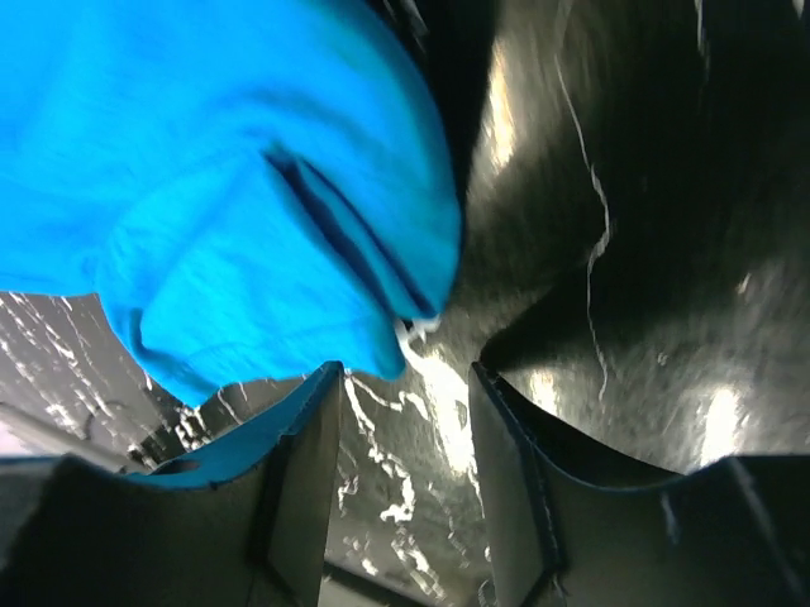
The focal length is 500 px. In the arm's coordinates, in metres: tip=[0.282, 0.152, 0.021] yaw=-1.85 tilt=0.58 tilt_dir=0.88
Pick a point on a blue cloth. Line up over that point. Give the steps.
Blue cloth: pixel (225, 167)
Spot straight below the gripper: (428, 344)
Error right in the image ~ -0.065 m
Error up in the image ~ 0.050 m
Image right, in the arm's axes = (cos(yaw), sin(yaw)) = (cos(-1.85), sin(-1.85)) = (-0.276, -0.961)
Image up, in the arm's axes = (-sin(yaw), cos(yaw)) = (0.961, -0.276)
Move = error right * image right + error up * image up = -0.065 * (-0.276, -0.961) + 0.050 * (0.961, -0.276) = (0.066, 0.049) m
Goal = tip + move = (0.282, 0.152) + (0.066, 0.049) = (0.348, 0.201) m
Length of the move = sqrt(0.066**2 + 0.049**2) = 0.082 m
Lined up already (within 0.02 m)? 0.082 >= 0.02, so no
